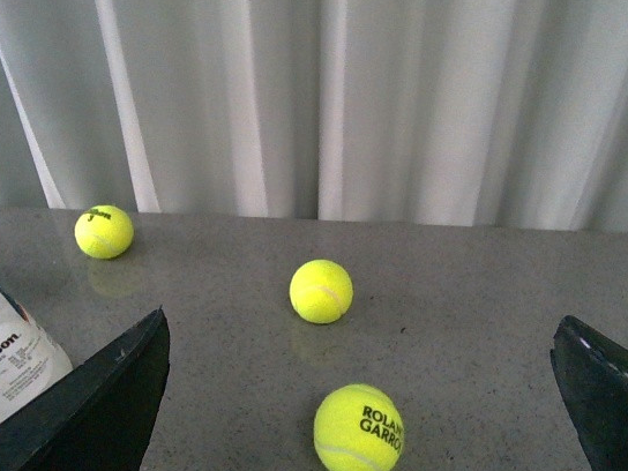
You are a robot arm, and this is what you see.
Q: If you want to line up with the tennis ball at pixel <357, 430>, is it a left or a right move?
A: Right for the tennis ball at pixel <357, 430>.
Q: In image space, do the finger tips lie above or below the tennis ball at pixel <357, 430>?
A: The finger tips appear above the tennis ball at pixel <357, 430> in the photo.
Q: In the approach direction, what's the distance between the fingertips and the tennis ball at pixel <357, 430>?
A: 13 centimeters.
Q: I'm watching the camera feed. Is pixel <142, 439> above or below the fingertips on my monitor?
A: Pixel <142, 439> appears below the fingertips in the picture.
